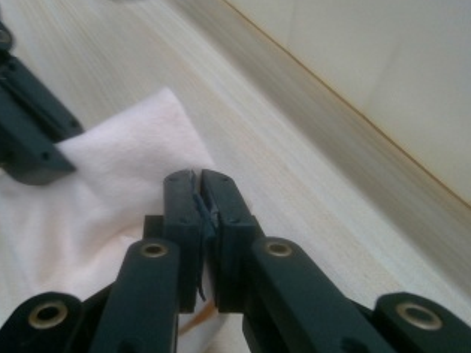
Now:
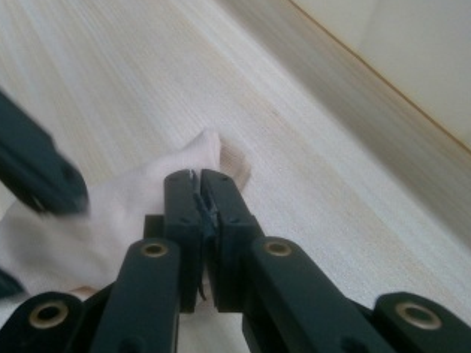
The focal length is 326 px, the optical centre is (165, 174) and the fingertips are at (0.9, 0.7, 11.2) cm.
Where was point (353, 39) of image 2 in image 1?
[358, 100]
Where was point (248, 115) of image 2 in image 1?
[259, 170]
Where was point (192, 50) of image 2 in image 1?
[198, 99]
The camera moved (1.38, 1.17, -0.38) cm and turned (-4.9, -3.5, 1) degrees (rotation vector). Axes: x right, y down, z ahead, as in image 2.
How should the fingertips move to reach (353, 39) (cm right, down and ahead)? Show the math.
Match in image 1: (358, 100)
Lens distortion: small
With the camera's turn undone = (358, 100) rotated by (4.9, 3.5, -1) degrees = (390, 63)
Parallax in x = 390 - 353 = 37 px
Pixels from centre = 390 - 165 = 225 px
Depth = (focal length * move right - pixels from centre * move ahead) / parallax = (326 * 1.38 - 225 * (-0.38)) / 37 = (449.88 - (-85.5)) / 37 = 535.38 / 37 = 14.5 cm
Right of the camera ≈ 8.5 cm
Down from the camera ≈ -6.1 cm
Offset = (right, down, depth) - fingertips = (8.5, -6.1, 14.5) - (0.9, 0.7, 11.2) = (7.6, -6.8, 3.3) cm
Would the fingertips close on that exact spot? no
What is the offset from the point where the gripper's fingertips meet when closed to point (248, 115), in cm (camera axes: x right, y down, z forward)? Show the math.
Match in image 1: (259, 170)
Lens distortion: small
With the camera's turn undone = (259, 170) rotated by (4.9, 3.5, -1) degrees = (281, 140)
Parallax in x = 281 - 248 = 33 px
Pixels from centre = 281 - 165 = 116 px
Depth = (focal length * move right - pixels from centre * move ahead) / parallax = (326 * 1.38 - 116 * (-0.38)) / 33 = (449.88 - (-44.08)) / 33 = 493.96 / 33 = 15.0 cm
Right of the camera = (x - centre x) * depth / focal length = (248 - 165) * 15.0 / 326 = 3.8 cm
Down from the camera = (y - centre y) * depth / focal length = (115 - 174) * 15.0 / 326 = -2.7 cm
Offset = (right, down, depth) - fingertips = (3.8, -2.7, 15.0) - (0.9, 0.7, 11.2) = (2.9, -3.4, 3.8) cm
Would the fingertips close on that exact spot? no
